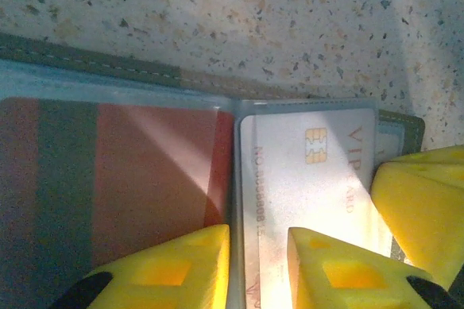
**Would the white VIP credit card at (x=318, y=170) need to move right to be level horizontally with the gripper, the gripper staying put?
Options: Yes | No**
No

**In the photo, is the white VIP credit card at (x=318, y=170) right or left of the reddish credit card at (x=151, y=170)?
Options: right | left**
right

